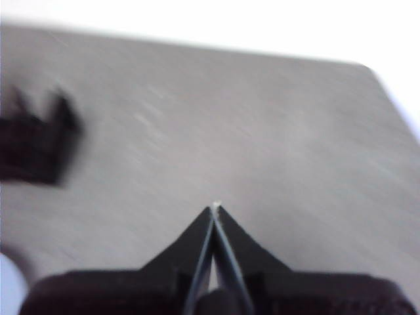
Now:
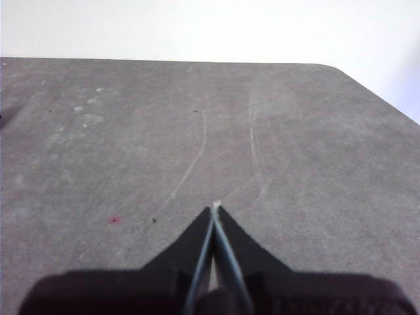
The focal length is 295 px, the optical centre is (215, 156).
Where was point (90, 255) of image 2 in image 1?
hidden
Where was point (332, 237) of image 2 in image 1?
hidden
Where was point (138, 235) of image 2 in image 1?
hidden
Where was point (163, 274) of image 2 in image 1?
on the gripper
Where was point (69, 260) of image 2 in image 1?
hidden
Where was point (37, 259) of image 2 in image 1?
hidden
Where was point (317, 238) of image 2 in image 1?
hidden
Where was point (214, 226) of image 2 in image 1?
on the gripper
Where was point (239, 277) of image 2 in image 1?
on the gripper
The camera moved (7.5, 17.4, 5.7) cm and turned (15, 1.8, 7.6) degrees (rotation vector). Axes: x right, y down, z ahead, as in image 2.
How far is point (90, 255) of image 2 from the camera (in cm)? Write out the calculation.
Match in image 1: hidden, so can't triangulate
Depth ≈ 25.1 cm
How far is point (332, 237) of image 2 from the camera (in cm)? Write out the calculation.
Match in image 1: hidden, so can't triangulate
Depth ≈ 28.4 cm
